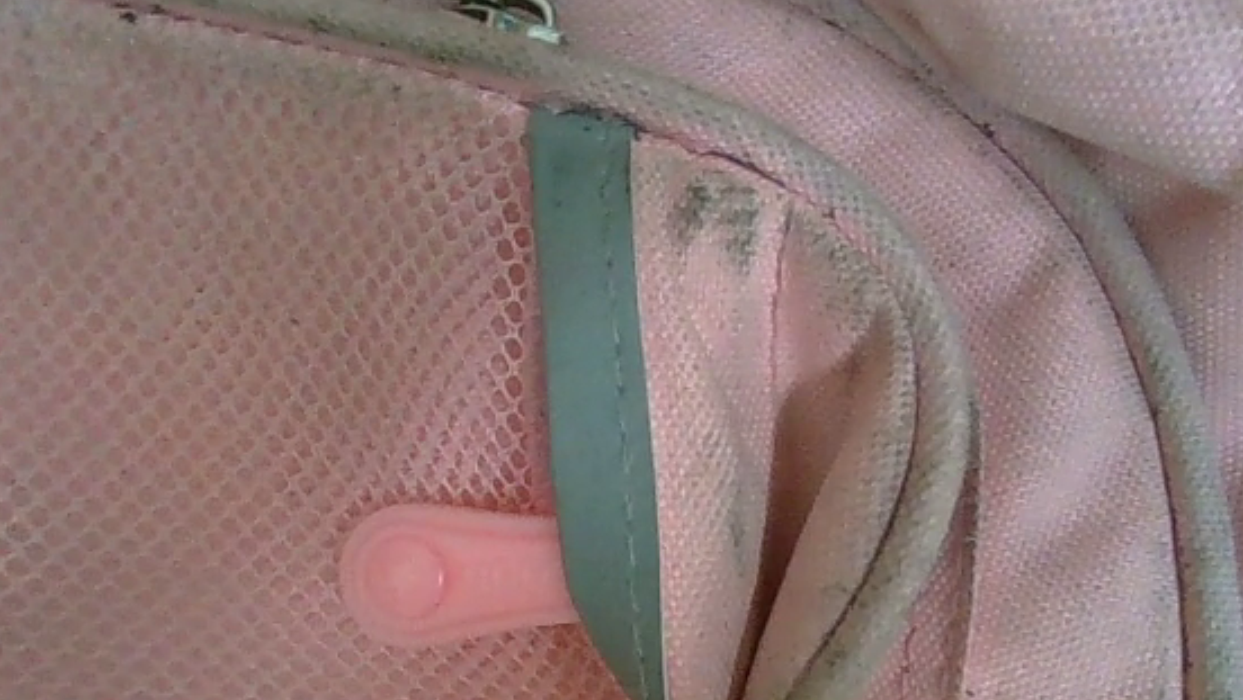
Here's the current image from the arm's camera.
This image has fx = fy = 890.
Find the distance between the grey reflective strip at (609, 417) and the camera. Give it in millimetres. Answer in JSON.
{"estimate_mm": 82}
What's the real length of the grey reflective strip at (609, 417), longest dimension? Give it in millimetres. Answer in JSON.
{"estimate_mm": 52}
